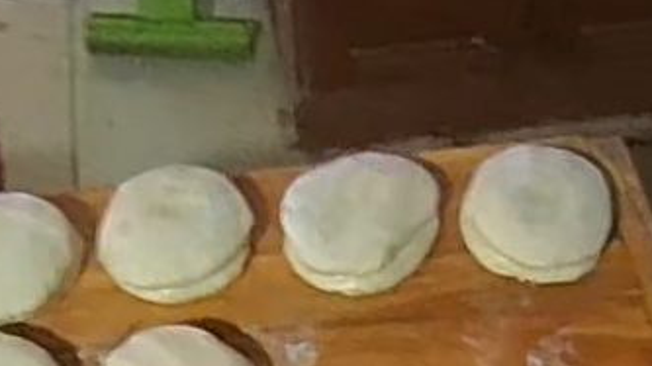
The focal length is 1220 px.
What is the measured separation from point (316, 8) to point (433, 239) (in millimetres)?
1199

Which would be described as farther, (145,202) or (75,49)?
(75,49)

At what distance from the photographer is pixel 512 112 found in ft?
6.529

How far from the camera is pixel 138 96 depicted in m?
2.158

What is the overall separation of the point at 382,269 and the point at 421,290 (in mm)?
29

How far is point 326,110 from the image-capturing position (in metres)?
2.038

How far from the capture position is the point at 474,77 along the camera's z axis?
6.487ft

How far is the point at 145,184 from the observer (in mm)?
810

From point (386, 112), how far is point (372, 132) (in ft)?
0.137

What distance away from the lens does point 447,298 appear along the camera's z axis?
0.776 meters

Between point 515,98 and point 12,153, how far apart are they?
856mm

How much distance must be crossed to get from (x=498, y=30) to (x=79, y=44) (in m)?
0.776

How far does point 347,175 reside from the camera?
0.824 metres

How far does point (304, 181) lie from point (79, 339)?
0.600 ft

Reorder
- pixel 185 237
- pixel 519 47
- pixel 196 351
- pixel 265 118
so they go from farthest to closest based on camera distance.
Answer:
pixel 265 118 → pixel 519 47 → pixel 185 237 → pixel 196 351

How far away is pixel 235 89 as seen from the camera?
2184 millimetres

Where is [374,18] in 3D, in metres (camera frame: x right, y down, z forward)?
(0.078, -0.259, 1.949)

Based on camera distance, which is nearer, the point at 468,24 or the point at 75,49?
the point at 468,24

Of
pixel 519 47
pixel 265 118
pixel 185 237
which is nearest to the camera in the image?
pixel 185 237

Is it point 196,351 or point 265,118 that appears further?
point 265,118

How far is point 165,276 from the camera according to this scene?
76.9 cm

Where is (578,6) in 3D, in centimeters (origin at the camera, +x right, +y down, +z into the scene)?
(38.8, -27.1, 187.2)

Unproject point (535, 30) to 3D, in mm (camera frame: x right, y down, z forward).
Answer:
(328, -239, 1910)
